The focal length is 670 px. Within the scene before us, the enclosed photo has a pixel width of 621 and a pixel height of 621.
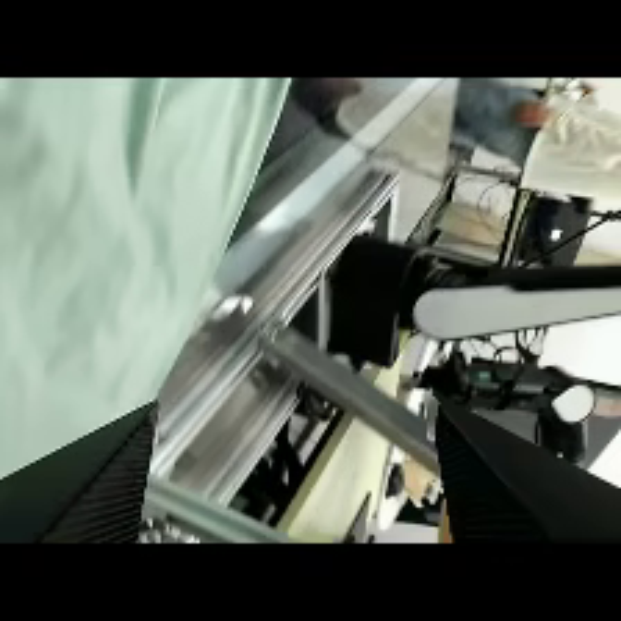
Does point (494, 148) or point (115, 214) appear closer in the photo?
point (115, 214)

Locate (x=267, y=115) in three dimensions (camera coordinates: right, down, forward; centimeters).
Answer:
(-1.6, -14.9, 48.1)

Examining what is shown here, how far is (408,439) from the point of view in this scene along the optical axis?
46.8cm

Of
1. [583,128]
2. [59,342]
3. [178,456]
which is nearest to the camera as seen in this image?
[59,342]

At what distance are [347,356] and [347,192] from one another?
0.584ft

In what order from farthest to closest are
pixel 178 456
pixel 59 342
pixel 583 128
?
pixel 583 128
pixel 178 456
pixel 59 342

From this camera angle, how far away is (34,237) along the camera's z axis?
12.18 inches

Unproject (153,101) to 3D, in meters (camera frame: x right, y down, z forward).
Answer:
(-0.073, -0.118, 0.357)

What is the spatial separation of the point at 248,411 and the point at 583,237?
2885mm

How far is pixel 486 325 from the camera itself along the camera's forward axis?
2.057 feet

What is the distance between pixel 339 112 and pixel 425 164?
0.41 m

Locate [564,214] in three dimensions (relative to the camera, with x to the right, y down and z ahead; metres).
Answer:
(1.273, -0.492, 3.079)

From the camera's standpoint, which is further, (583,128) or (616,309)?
(583,128)

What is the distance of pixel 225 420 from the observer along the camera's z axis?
560 mm

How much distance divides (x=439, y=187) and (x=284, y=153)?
0.66 m

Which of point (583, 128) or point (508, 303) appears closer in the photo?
point (508, 303)

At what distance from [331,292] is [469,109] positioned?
1787 millimetres

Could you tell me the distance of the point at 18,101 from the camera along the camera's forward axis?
27.6cm

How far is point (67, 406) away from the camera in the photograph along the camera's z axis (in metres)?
0.37

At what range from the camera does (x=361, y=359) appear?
28.69 inches

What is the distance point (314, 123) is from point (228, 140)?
153 mm

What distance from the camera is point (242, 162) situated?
1.532 ft

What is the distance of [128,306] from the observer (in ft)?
1.30
